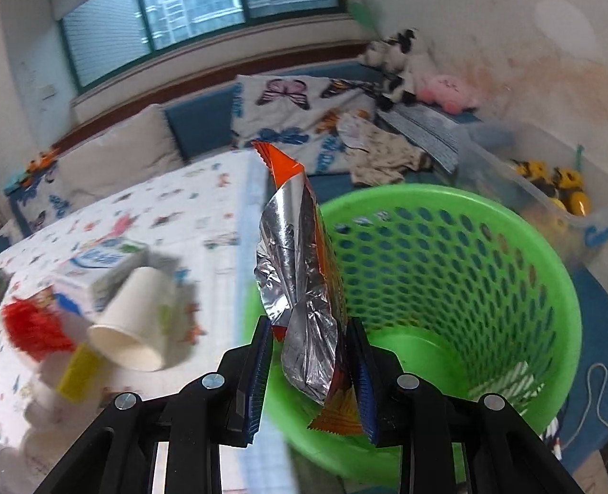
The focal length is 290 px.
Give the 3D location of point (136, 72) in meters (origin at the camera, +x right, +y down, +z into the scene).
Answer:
(-1.108, -1.160, 1.457)

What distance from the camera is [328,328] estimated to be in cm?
9.8

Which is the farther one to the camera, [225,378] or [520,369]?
[520,369]

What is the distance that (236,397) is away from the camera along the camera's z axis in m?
0.070

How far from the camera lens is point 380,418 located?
0.063 meters

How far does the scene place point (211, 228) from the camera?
376 millimetres

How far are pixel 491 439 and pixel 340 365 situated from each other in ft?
0.192

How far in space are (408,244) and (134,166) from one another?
1.154m

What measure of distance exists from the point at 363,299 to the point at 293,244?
0.932 feet

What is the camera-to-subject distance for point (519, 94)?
2.049 ft

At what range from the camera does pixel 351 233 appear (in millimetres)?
309

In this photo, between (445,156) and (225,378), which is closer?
(225,378)

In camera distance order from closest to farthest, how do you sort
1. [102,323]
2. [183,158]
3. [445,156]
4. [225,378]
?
[225,378] → [102,323] → [445,156] → [183,158]

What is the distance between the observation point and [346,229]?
0.305 metres

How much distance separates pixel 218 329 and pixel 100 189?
3.847 feet

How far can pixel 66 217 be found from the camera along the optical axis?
551 mm

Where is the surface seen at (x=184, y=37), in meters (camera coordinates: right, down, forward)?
(-0.824, -1.437, 1.515)

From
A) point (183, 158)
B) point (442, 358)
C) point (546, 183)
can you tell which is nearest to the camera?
point (442, 358)

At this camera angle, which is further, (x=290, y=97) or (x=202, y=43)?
(x=202, y=43)

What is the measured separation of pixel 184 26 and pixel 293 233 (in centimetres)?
218.5

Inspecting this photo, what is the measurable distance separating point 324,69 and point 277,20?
876mm

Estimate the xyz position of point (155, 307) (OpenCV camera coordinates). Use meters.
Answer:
(-0.130, 0.053, 0.230)

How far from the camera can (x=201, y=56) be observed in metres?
1.508
